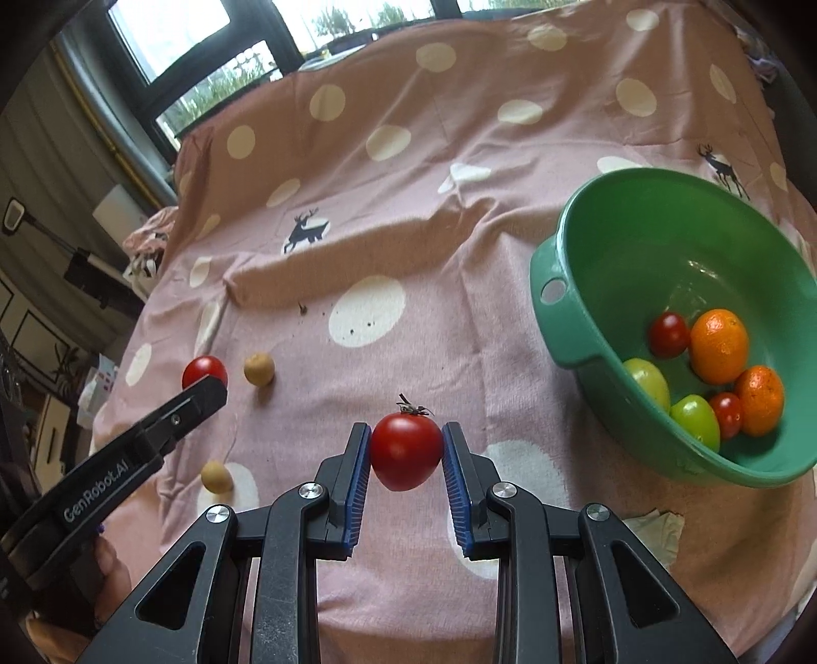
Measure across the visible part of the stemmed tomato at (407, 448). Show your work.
Real size ~ 2.8 cm
Edge pixels: (376, 424), (434, 470)
Size in pixels = sqrt((434 - 376)**2 + (470 - 424)**2) = 74 px
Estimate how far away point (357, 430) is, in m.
0.113
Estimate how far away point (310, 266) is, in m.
0.281
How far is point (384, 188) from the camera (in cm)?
35.2
